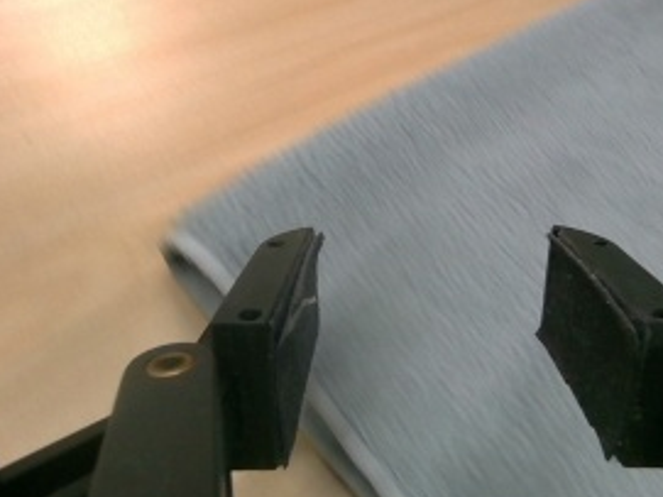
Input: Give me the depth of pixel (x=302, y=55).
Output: 225 mm
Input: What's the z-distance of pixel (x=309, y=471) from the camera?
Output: 139 mm
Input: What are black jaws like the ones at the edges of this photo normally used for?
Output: Gripping and holding objects
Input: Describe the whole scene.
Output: A folded grey-blue cloth lies on a light wooden surface. Two black gripper jaws reach in from the lower left and the right, held open above the cloth. The picture is slightly blurry, and a soft glare shows on the wood at the upper left.
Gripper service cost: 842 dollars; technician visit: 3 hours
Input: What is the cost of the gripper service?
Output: The gripper service costs 842 dollars.
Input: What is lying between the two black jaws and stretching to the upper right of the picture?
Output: It is a folded piece of soft, grey-blue cloth that looks like a towel.
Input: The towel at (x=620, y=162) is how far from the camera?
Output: 216 mm
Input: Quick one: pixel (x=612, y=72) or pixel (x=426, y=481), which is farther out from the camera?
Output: pixel (x=612, y=72)
